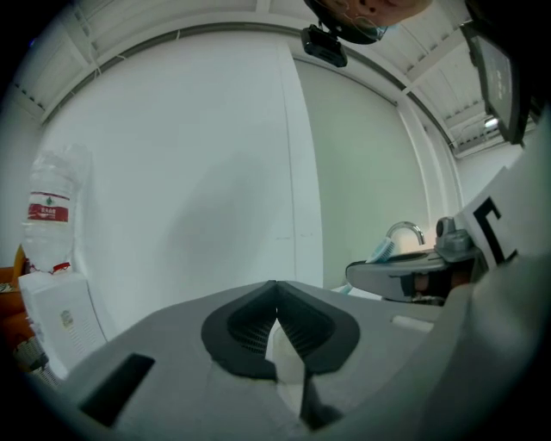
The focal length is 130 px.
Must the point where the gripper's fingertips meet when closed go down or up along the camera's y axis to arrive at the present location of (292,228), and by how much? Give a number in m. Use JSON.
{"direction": "up", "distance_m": 0.027}

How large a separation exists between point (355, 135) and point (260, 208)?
0.85 m

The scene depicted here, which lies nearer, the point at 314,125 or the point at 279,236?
the point at 279,236

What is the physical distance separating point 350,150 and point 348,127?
0.19 m

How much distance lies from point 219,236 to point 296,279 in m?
0.26

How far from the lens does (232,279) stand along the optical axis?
1.099 feet

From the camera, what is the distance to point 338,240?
0.58 metres

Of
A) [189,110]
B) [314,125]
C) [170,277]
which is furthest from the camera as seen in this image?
[314,125]

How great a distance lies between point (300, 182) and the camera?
0.41m

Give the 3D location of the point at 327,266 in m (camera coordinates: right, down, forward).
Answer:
(0.235, 0.214, 0.553)

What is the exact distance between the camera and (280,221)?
37.9 centimetres

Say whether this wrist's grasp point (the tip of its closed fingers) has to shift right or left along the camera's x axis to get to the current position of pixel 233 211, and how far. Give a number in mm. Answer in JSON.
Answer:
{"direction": "left", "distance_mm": 127}

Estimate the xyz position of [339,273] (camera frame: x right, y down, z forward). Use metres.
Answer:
(0.304, 0.257, 0.561)

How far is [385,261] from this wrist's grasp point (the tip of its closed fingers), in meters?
0.12

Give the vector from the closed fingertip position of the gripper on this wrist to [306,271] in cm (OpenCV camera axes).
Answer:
(8.7, 10.8, 27.1)

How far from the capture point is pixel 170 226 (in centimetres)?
31.2

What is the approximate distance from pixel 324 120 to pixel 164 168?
0.85 meters

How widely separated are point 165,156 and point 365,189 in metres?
0.94

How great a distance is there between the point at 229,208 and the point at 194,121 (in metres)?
0.35

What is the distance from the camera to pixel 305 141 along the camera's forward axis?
43.0cm

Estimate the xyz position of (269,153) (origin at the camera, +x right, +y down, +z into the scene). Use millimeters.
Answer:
(-23, -214, 394)

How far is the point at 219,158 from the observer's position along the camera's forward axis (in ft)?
1.17

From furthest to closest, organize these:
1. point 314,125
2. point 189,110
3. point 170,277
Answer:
point 314,125 → point 189,110 → point 170,277

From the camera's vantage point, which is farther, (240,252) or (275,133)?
(275,133)

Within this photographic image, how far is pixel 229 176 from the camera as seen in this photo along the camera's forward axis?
360 millimetres

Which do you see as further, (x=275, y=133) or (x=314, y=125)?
(x=314, y=125)

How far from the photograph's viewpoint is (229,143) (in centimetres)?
36.9
